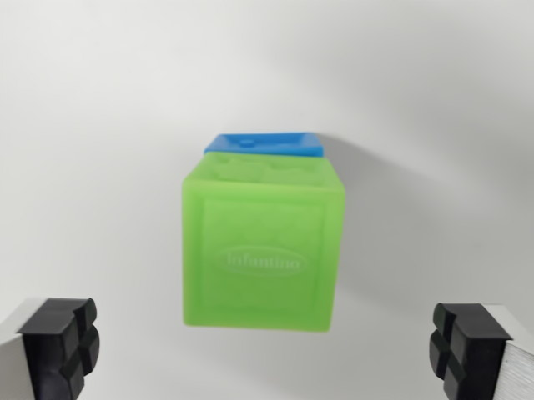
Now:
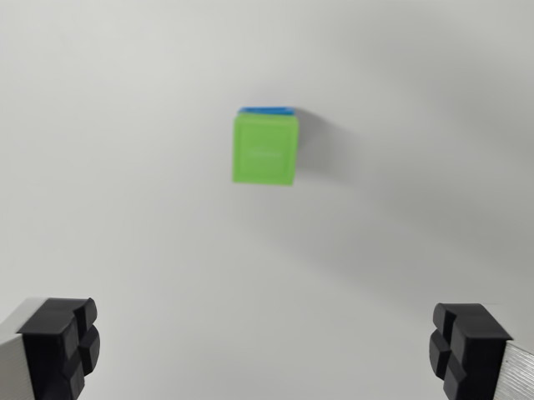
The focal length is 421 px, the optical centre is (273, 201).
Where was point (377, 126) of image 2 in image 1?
[475, 167]
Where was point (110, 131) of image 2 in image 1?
out of view
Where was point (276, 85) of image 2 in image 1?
[285, 93]
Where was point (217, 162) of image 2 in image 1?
[177, 234]
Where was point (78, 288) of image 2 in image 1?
out of view
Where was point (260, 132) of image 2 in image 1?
[250, 212]
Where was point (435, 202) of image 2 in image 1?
out of view
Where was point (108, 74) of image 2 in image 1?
out of view
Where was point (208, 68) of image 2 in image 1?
[153, 63]
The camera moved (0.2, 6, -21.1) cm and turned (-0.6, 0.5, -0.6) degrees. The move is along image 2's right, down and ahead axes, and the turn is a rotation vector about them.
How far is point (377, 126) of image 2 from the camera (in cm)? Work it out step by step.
Same point in image 1: (475, 167)
Lens distortion: small
Corrected for the turn = (475, 167) rotated by (0.6, -0.5, 0.6) degrees = (471, 165)
Parallax in x = 471 − 377 = 94 px
Pixels from centre = 471 − 273 = 198 px
Depth = (focal length × move right − pixels from centre × move ahead) / parallax = (421 × 0.2 − 198 × (-21.1)) / 94 = (84.2 − (-4177.8)) / 94 = 4262 / 94 = 45.3 cm
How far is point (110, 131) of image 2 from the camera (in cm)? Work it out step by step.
Same point in image 1: out of view, so can't triangulate
Depth ≈ 45.6 cm
